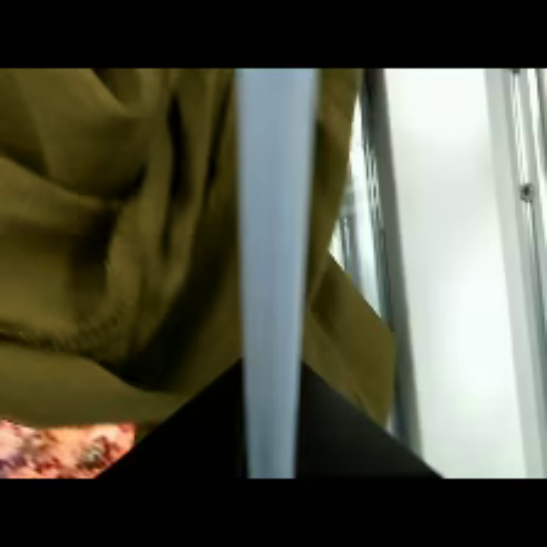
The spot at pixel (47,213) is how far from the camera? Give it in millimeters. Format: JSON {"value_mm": 169}
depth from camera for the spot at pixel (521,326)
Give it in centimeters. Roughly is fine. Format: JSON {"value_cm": 32}
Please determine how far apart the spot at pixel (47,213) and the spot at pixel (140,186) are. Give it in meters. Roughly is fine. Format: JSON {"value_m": 0.03}
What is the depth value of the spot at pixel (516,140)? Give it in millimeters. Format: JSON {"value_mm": 316}
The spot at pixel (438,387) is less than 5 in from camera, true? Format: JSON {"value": false}
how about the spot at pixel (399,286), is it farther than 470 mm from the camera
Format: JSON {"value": false}
